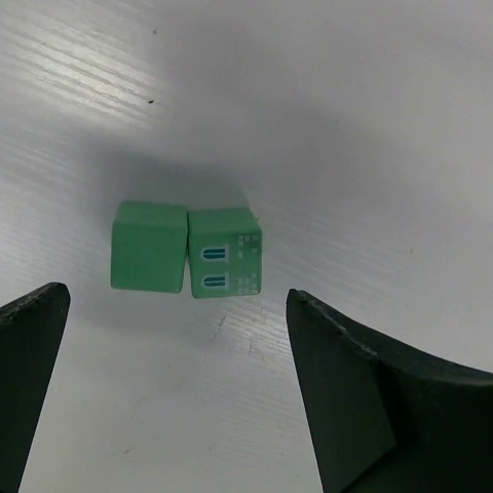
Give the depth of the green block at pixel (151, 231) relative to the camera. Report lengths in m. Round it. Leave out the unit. 0.16
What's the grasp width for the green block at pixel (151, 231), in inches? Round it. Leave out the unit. 1
